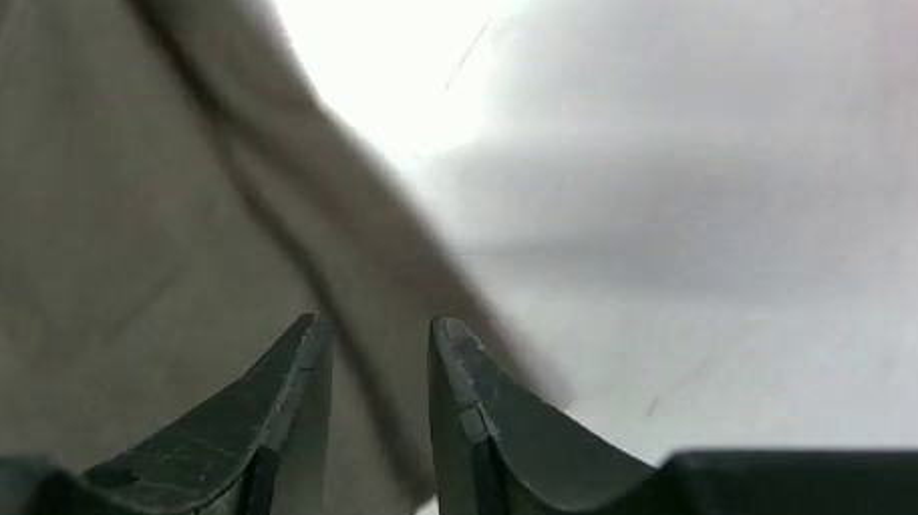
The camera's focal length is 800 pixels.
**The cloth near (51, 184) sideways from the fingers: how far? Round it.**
0.08 meters to the left

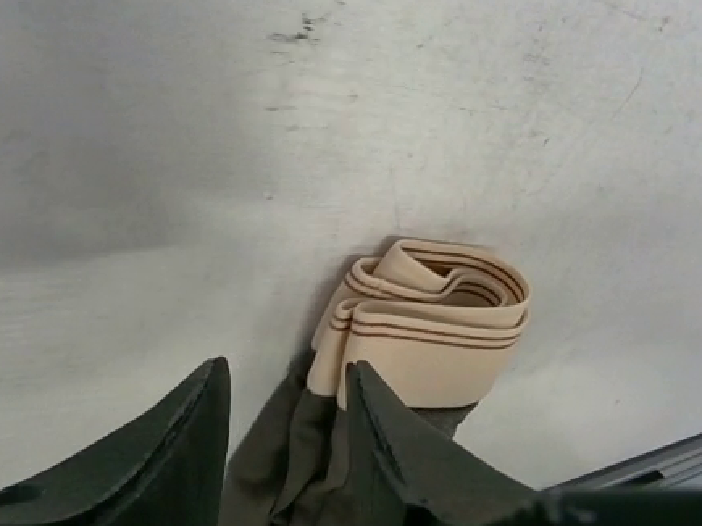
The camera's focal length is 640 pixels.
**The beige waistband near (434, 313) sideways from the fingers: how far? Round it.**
0.04 meters to the right

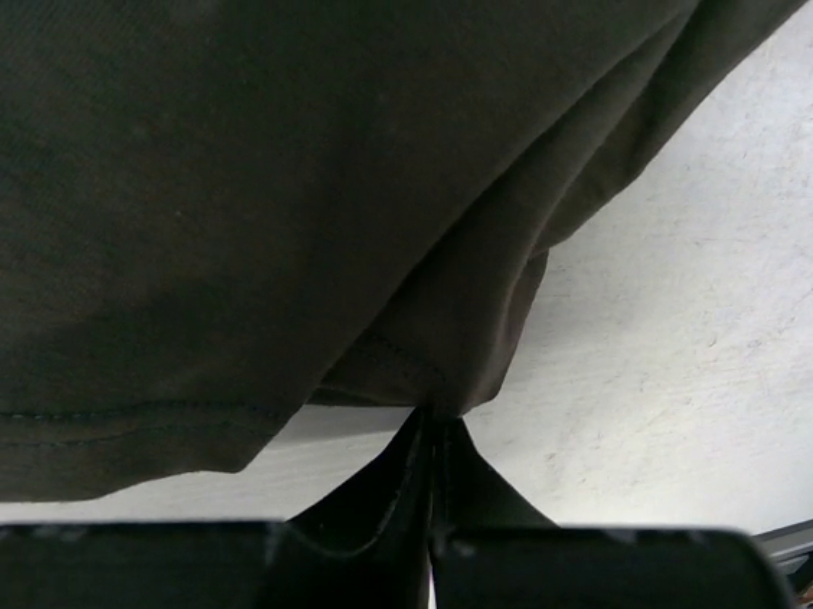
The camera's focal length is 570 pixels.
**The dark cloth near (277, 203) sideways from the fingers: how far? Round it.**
0.02 meters to the left

